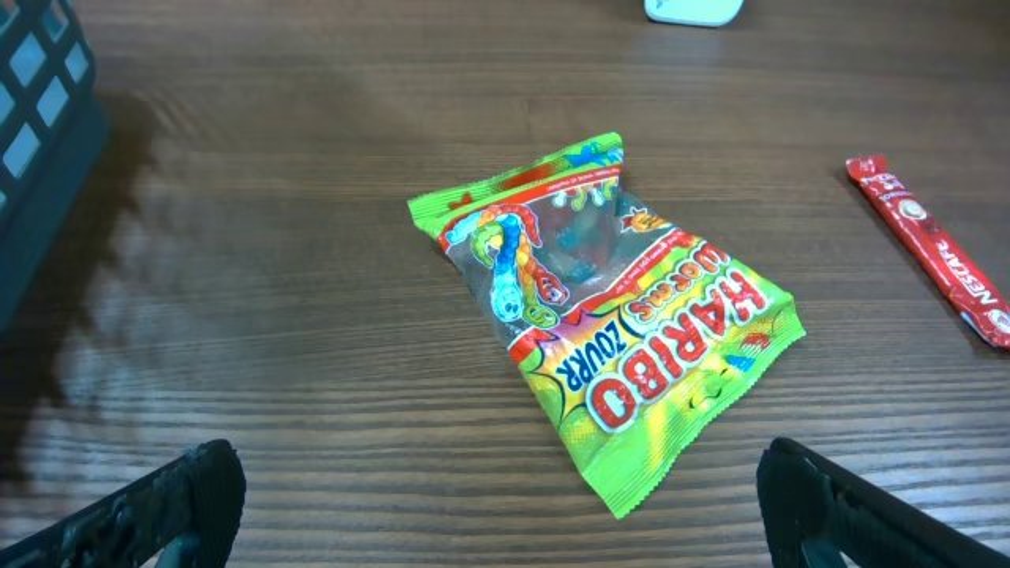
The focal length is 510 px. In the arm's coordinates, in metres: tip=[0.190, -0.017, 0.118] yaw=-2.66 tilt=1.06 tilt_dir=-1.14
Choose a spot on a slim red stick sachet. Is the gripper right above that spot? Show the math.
Slim red stick sachet: at (966, 286)
Going straight down, the gripper lands at: (470, 556)
Offset right in the image ≈ 0.291 m
Offset up in the image ≈ 0.147 m
Image right, in the arm's axes = (cos(yaw), sin(yaw)) = (cos(-2.66), sin(-2.66)) = (-0.886, -0.463)
Image up, in the arm's axes = (-sin(yaw), cos(yaw)) = (0.463, -0.886)
Move = offset right × image right + offset up × image up = 0.291 × (-0.886, -0.463) + 0.147 × (0.463, -0.886) = (-0.190, -0.265) m
Goal = tip + move = (0.190, -0.017) + (-0.190, -0.265) = (0.000, -0.282) m
Distance to move = √((-0.190)² + (-0.265)²) = 0.326 m
Lined up (within 0.02 m)? 0.326 ≥ 0.02, so no
